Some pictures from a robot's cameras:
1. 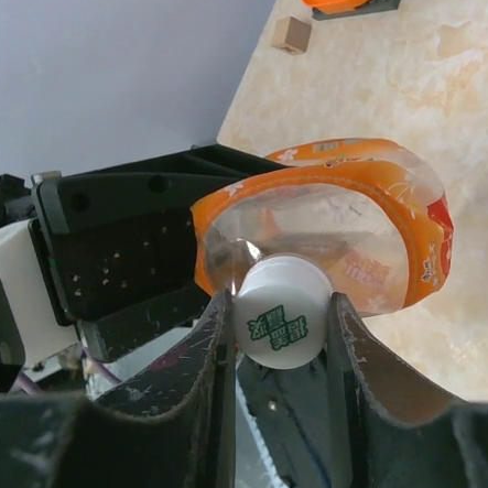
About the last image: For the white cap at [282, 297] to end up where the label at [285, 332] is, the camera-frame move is 1 mm to the right, 10 mm down and 2 mm forward.
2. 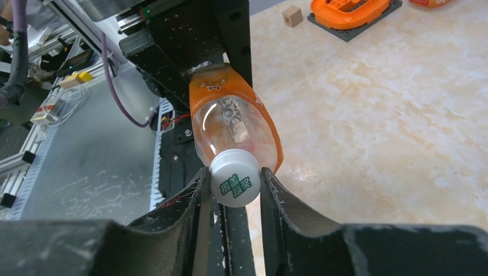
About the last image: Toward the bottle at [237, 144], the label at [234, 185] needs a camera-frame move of 1 mm to the right, 22 mm up and 21 mm forward.
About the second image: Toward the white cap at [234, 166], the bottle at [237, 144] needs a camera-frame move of 1 mm to the left, 12 mm down and 24 mm back.
